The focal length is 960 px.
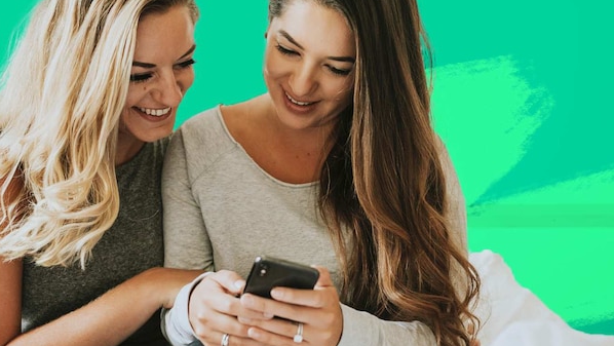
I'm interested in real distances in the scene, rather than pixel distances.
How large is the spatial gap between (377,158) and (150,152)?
15.0 inches

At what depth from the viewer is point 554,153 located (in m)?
2.46

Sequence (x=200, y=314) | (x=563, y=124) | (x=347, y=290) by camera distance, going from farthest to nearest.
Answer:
(x=563, y=124)
(x=347, y=290)
(x=200, y=314)

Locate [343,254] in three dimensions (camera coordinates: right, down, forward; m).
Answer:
(0.06, 0.13, 1.54)

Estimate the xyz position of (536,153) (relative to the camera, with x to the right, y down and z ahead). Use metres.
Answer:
(0.58, -0.05, 2.46)

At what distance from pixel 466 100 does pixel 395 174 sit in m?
0.98

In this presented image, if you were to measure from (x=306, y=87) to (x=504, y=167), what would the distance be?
114 centimetres

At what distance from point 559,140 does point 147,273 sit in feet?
4.46

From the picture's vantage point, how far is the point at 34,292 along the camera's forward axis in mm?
1478

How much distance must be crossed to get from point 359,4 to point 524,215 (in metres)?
1.22

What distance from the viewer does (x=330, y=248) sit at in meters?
1.55

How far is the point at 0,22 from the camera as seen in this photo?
246 centimetres

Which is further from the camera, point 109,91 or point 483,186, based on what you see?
point 483,186

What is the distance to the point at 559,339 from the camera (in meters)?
1.11

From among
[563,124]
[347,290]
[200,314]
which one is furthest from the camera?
[563,124]

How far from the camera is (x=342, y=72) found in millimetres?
1475

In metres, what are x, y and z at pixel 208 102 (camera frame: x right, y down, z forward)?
(-0.25, -0.18, 2.45)

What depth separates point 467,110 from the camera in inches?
96.7

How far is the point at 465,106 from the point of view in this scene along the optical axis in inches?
96.6

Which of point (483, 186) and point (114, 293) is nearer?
point (114, 293)

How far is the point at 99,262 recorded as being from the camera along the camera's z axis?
150 cm

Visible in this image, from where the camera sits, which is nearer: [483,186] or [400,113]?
[400,113]

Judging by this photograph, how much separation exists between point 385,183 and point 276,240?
0.20m
